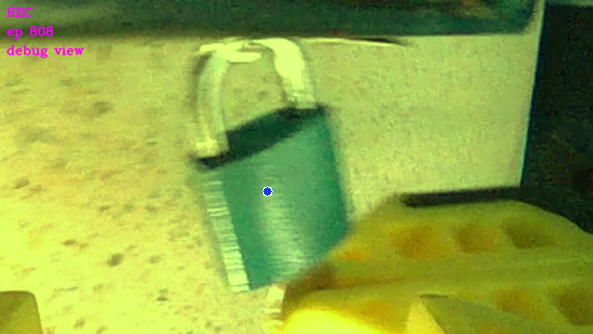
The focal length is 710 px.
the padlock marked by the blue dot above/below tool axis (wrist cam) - 0.006 metres up
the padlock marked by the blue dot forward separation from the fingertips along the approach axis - 0.023 metres
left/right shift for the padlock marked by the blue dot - 0.007 metres to the right
